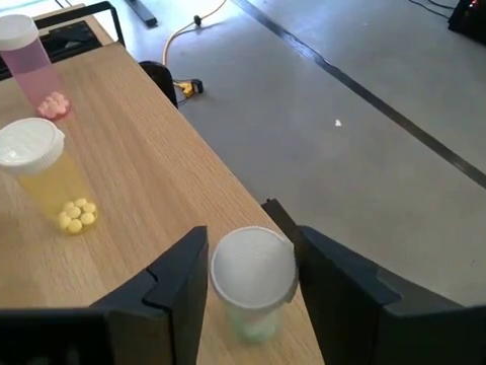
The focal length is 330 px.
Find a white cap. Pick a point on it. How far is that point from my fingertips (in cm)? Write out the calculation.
Where the fingertips would meet: pixel (257, 238), depth ≈ 10.9 cm
White cap: pixel (26, 145), depth ≈ 12.7 cm
Forward = object depth - fingertip depth = 12.7 - 10.9 = 1.8 cm
Right of the fingertips ≈ -8.8 cm
Down from the fingertips ≈ -3.3 cm
Total distance = √(forward² + right² + down²) = √(1.8² + (-8.8)² + (-3.3)²) = 9.6 cm
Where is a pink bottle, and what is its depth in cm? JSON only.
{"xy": [10, 31], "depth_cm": 17.6}
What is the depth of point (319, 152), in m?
1.497
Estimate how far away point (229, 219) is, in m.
0.179
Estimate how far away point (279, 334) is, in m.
0.146
